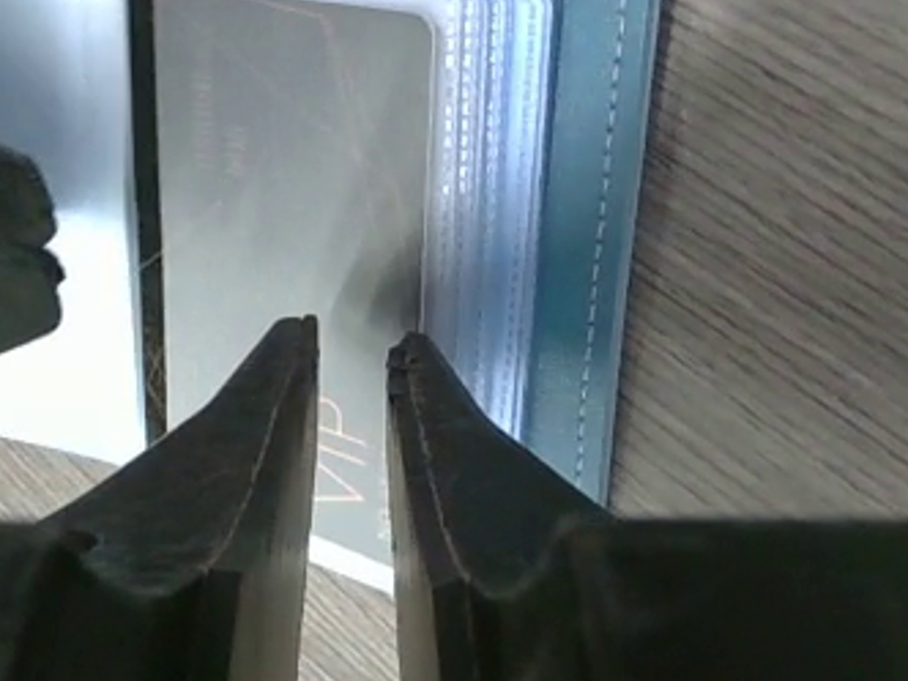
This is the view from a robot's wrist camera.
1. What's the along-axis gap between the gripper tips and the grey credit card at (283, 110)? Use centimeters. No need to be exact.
3 cm
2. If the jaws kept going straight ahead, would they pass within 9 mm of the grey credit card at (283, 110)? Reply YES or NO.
NO
